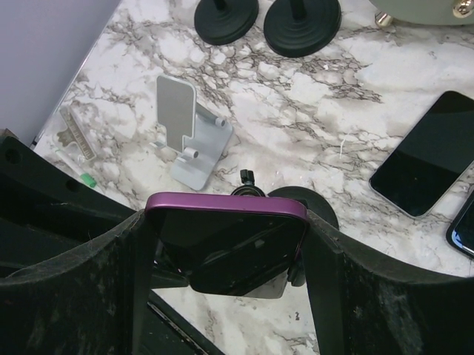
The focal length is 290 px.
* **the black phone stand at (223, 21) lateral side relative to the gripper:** Left
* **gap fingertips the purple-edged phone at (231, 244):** 14 mm
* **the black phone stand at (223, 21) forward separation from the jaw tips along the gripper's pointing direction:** 410 mm
